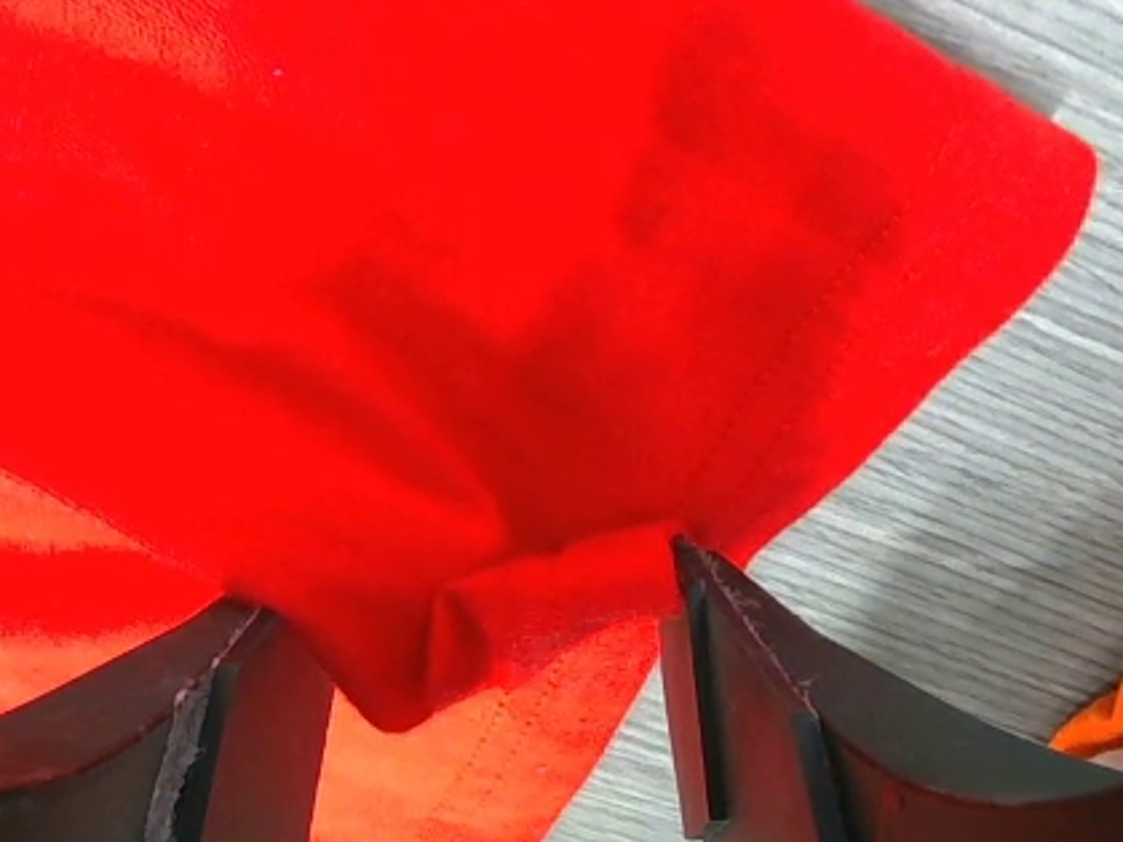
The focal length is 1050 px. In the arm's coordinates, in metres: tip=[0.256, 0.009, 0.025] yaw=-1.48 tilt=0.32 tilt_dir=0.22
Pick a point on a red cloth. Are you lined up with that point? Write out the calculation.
Red cloth: pixel (354, 217)
Spot straight below the gripper: (503, 568)
Error right in the image ~ -0.020 m
Error up in the image ~ 0.049 m
Image right, in the arm's axes = (cos(yaw), sin(yaw)) = (cos(-1.48), sin(-1.48)) = (0.091, -0.996)
Image up, in the arm's axes = (-sin(yaw), cos(yaw)) = (0.996, 0.091)
Move = error right * image right + error up * image up = -0.020 * (0.091, -0.996) + 0.049 * (0.996, 0.091) = (0.047, 0.024) m
Target = tip + move = (0.256, 0.009) + (0.047, 0.024) = (0.303, 0.033) m
Length of the move = sqrt(0.047**2 + 0.024**2) = 0.053 m
Lined up (within 0.02 m)? 0.053 >= 0.02, so no
